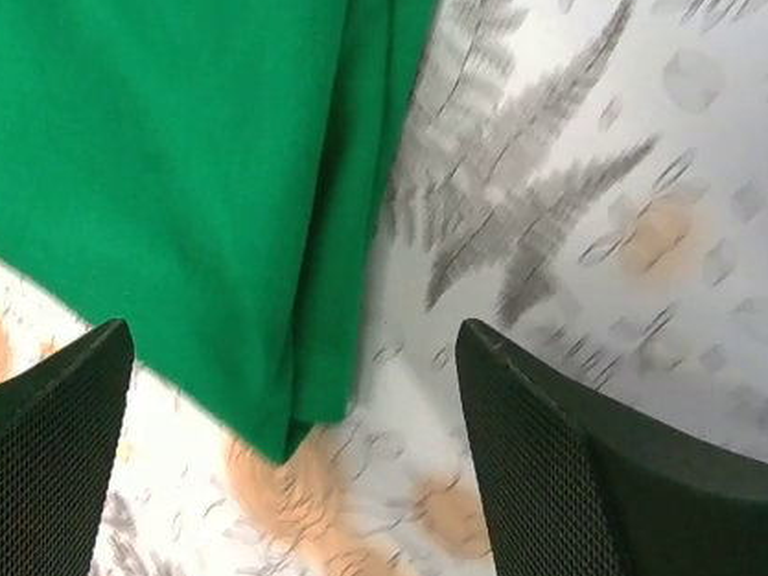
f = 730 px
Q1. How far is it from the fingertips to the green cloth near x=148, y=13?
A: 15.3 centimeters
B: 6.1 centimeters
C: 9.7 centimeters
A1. C

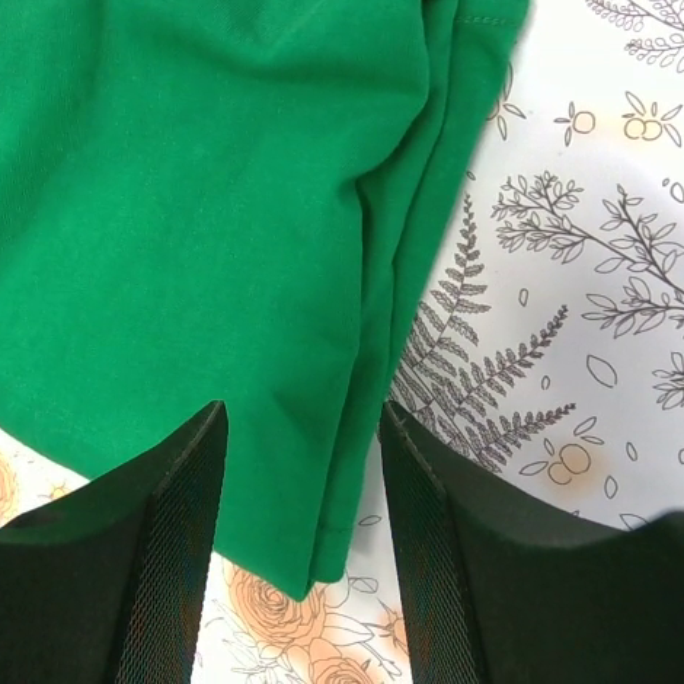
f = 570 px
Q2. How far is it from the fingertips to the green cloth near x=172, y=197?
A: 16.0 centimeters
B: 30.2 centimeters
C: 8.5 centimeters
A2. C

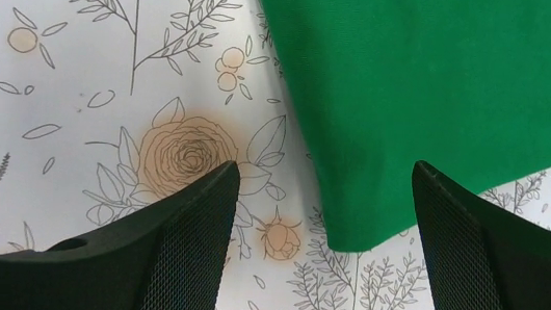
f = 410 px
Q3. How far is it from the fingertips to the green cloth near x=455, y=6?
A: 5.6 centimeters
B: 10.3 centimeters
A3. B

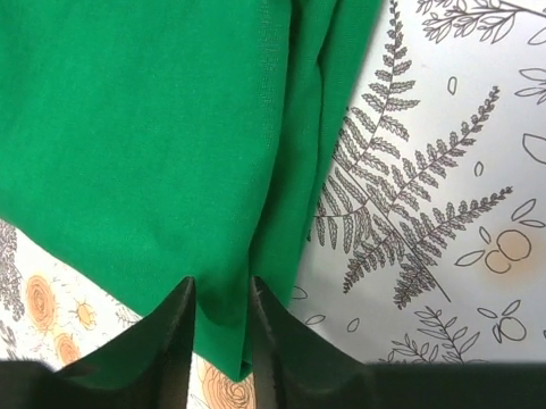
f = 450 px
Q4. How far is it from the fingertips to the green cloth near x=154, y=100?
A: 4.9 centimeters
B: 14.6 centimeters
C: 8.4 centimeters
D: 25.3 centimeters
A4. C

